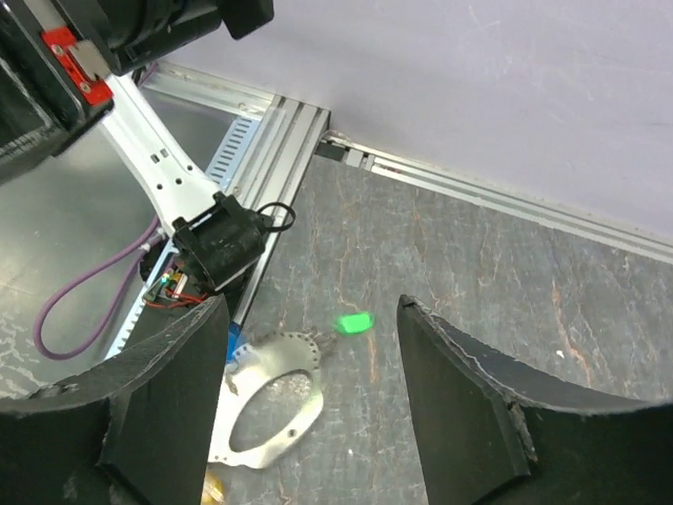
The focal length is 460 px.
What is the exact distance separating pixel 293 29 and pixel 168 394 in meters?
0.60

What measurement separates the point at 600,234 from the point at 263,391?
1.740ft

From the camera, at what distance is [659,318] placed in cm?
61.0

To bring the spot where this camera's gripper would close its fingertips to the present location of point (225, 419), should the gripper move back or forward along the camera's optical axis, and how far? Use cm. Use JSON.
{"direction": "forward", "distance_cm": 33.7}

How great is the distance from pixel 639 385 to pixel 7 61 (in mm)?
674

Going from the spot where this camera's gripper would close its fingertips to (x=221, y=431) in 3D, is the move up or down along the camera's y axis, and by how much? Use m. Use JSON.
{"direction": "down", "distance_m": 0.174}

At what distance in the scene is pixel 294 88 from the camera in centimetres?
68.5

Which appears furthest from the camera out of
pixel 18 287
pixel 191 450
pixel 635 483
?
pixel 18 287

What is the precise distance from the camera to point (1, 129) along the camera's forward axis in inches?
4.29

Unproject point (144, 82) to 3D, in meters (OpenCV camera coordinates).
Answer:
(-0.296, -0.262, 0.688)

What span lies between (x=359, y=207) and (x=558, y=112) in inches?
11.10

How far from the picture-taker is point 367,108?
2.214ft

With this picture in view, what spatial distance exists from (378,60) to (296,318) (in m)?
0.35

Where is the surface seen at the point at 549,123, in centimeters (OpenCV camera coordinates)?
(28.0, -16.9, 60.8)

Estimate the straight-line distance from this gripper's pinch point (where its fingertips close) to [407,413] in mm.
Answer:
410

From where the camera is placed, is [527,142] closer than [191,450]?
No

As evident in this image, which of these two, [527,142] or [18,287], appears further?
[527,142]

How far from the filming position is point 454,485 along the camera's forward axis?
0.09 meters

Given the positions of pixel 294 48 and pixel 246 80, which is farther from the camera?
pixel 246 80

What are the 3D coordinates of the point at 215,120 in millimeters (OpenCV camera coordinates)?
(-182, -197, 672)

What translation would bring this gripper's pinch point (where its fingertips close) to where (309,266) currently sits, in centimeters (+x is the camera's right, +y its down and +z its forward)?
(-2.7, 0.1, 43.4)

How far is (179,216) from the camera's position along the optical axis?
420mm

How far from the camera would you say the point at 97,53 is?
114 mm

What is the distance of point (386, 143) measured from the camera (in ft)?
2.37

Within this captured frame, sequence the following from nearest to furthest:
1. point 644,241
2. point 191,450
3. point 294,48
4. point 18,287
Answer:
point 191,450, point 18,287, point 294,48, point 644,241

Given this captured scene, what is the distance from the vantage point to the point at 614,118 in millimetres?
575

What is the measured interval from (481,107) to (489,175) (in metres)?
0.13
